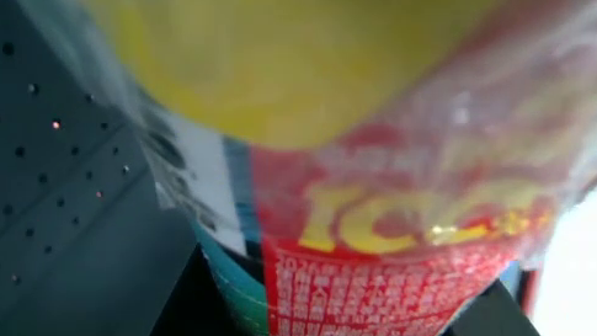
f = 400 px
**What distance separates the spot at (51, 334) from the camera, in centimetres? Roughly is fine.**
The camera is 25 cm from the spot at (51, 334).

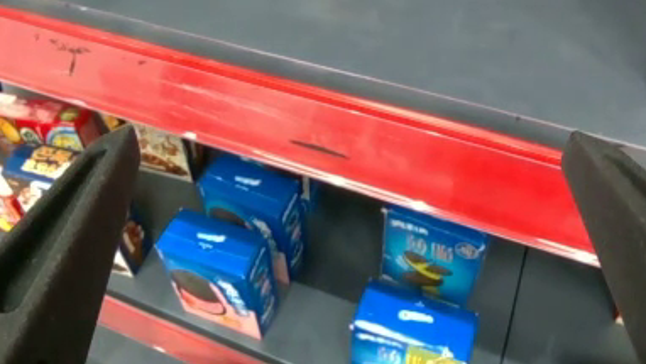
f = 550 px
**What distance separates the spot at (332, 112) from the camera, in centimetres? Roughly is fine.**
The camera is 24 cm from the spot at (332, 112).

